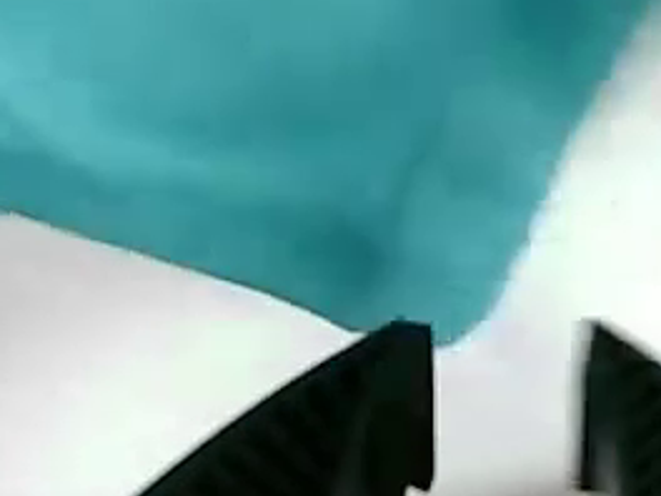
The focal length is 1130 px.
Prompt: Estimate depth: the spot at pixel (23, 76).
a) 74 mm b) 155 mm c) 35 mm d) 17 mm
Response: b)

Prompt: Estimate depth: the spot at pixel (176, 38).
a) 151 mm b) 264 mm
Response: a)

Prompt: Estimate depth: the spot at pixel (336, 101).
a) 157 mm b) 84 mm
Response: a)

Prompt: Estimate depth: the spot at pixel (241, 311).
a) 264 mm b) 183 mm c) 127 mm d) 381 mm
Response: b)

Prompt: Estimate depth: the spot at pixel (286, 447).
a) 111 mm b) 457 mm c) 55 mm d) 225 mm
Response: a)

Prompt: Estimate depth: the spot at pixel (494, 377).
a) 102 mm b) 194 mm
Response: b)

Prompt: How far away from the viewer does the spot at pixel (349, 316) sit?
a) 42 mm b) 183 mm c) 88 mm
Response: b)

